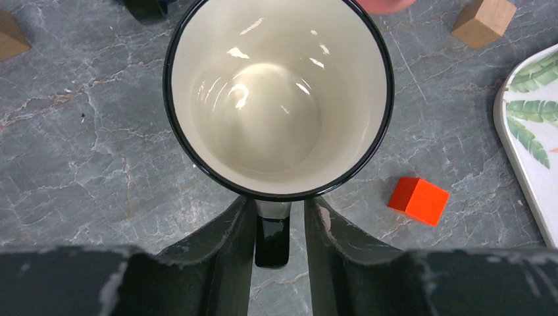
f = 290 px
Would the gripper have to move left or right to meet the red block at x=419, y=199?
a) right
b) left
a)
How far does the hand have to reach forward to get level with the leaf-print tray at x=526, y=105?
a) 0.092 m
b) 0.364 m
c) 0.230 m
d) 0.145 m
a)
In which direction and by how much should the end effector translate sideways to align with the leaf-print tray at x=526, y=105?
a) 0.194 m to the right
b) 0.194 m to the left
a)
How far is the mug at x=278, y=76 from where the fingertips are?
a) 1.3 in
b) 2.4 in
b)
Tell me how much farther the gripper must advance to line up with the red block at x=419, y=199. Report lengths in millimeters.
17 mm.
